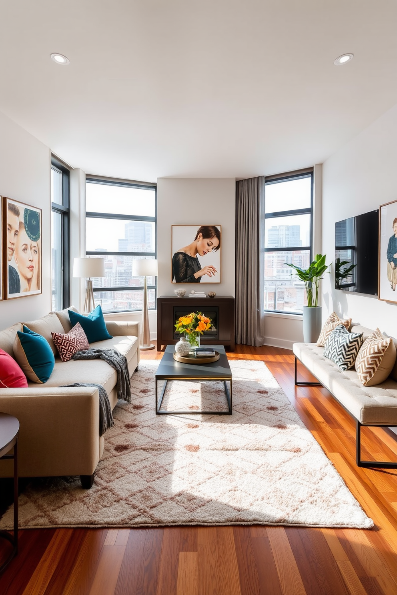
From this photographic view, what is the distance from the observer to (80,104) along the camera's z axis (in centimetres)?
321

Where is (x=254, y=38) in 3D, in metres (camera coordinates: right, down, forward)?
(0.36, -1.66, 2.28)

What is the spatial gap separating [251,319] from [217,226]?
1.66m

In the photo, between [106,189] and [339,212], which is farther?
[106,189]

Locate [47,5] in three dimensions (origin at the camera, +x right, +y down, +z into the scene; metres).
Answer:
(-0.84, -1.62, 1.98)

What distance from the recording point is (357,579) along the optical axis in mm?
1505

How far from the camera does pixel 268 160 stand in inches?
195

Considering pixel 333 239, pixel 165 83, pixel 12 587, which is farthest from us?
pixel 333 239

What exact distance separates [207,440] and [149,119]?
303cm

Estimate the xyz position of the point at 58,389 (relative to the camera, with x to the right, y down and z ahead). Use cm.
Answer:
(-81, 54, 207)

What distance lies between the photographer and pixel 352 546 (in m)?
1.68

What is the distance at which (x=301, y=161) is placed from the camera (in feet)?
16.6

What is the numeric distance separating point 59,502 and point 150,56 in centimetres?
291

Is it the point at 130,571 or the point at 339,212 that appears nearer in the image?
the point at 130,571

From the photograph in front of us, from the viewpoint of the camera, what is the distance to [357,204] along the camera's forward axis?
13.1 ft

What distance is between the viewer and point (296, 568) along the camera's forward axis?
156 cm

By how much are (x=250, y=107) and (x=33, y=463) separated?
3298 millimetres

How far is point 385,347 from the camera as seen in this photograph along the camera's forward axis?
106 inches

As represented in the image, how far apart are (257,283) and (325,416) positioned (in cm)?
308

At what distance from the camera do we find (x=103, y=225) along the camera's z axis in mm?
5918

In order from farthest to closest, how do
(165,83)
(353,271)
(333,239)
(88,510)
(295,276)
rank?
(295,276) → (333,239) → (353,271) → (165,83) → (88,510)

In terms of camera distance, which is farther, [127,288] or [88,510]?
[127,288]

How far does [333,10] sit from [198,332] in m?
2.62
